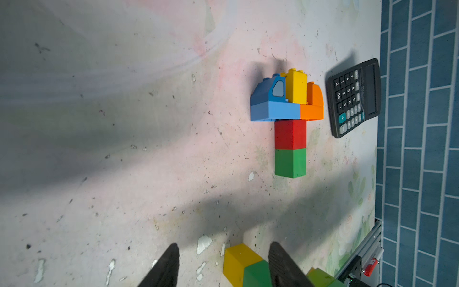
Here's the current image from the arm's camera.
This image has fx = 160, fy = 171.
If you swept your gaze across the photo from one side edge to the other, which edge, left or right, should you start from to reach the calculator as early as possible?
right
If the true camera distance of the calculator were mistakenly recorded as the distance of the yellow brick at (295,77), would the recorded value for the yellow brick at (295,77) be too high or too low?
too high
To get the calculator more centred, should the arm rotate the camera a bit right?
yes
